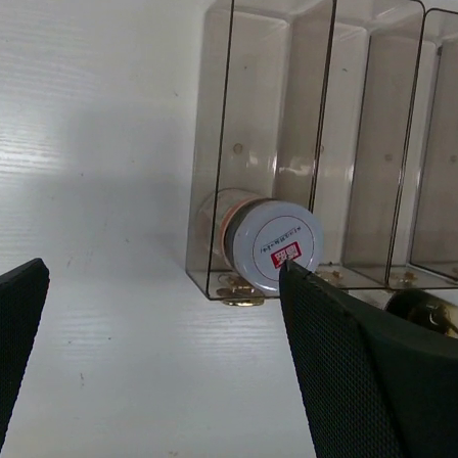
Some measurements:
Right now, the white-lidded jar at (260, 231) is 12.3 centimeters from the gripper tips.
